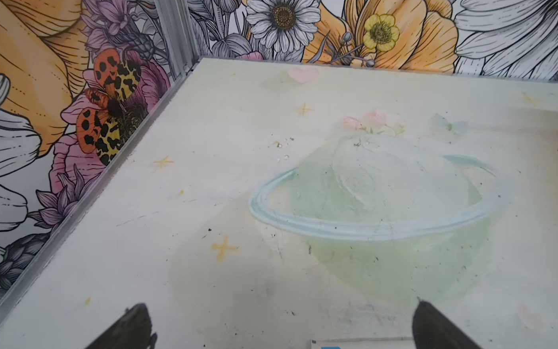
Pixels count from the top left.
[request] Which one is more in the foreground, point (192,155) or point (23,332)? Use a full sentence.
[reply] Of point (192,155) and point (23,332), the shallower in depth is point (23,332).
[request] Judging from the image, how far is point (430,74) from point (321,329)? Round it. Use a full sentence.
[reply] In the real scene, point (430,74) and point (321,329) are separated by 0.42 m, point to point.
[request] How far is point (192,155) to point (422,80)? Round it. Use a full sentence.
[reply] The distance from point (192,155) to point (422,80) is 0.37 m.
